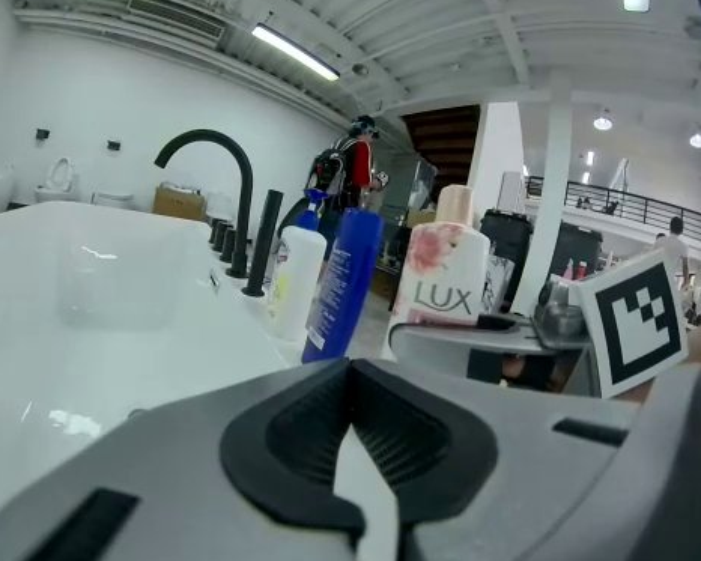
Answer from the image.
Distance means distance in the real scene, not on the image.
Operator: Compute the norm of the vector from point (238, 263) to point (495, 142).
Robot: In the real scene, point (238, 263) and point (495, 142) are separated by 3.44 m, point to point.
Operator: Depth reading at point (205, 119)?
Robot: The range from the camera to point (205, 119) is 2.47 m.
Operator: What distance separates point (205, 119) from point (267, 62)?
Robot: From point (205, 119) to point (267, 62) it is 1.32 m.
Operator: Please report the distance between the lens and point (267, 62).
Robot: Point (267, 62) sits 2.44 m from the camera.
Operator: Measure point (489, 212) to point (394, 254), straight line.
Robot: Taking depth into account, point (489, 212) and point (394, 254) are 1.21 m apart.
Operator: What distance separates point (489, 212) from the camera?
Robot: Point (489, 212) has a depth from the camera of 2.23 m.
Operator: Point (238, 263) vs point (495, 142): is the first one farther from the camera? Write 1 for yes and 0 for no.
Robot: 0
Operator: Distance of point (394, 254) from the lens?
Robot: From the lens, point (394, 254) is about 2.72 m away.
